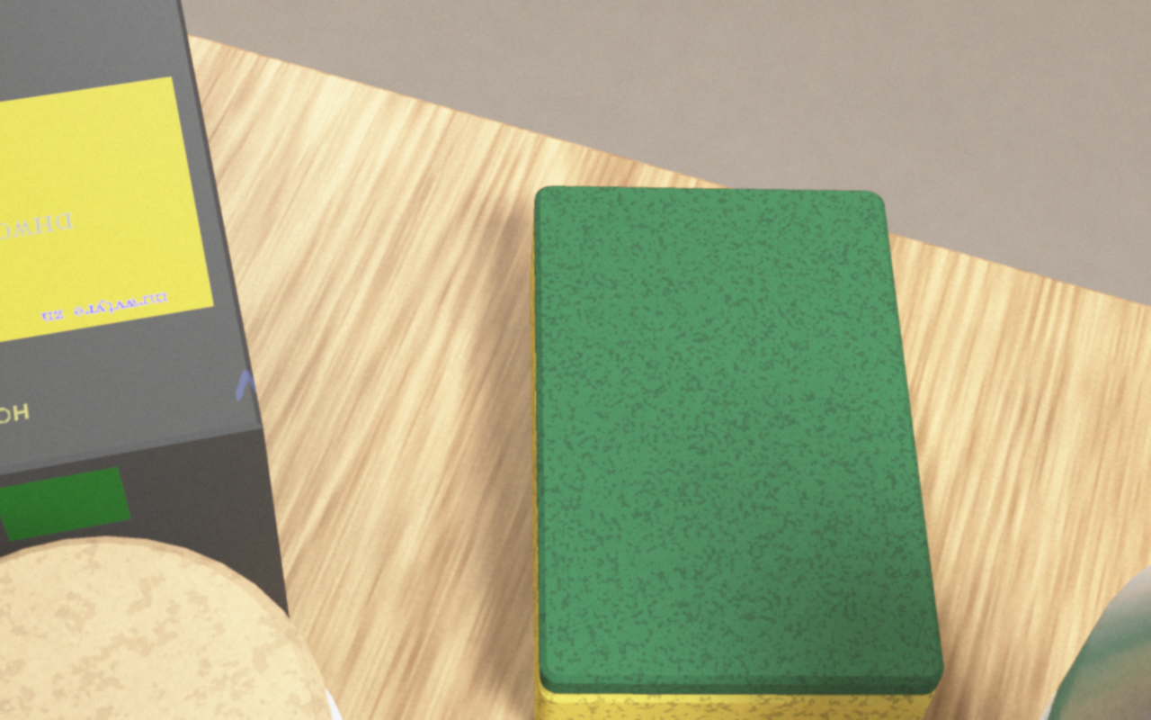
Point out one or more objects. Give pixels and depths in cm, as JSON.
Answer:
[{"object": "sponge", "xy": [724, 461], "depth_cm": 34.8}]

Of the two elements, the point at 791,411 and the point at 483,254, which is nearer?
the point at 791,411

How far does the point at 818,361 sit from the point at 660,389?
0.093 feet

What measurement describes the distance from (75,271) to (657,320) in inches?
4.05

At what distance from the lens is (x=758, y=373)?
1.175 feet

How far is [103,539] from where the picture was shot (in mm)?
250

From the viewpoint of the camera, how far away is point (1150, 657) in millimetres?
231

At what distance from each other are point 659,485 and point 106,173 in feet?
0.334

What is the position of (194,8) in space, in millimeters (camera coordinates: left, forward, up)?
(236, 1296, 218)

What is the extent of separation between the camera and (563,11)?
51.61 inches

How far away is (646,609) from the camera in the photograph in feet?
1.090

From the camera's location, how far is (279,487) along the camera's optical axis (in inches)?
14.66

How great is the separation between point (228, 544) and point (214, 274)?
0.142 ft

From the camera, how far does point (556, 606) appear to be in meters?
0.332

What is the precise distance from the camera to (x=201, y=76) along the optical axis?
0.424 m

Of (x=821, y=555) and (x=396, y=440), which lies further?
(x=396, y=440)

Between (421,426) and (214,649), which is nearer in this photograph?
(214,649)

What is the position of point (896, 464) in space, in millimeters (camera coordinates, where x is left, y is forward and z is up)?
(-54, 349, -18)
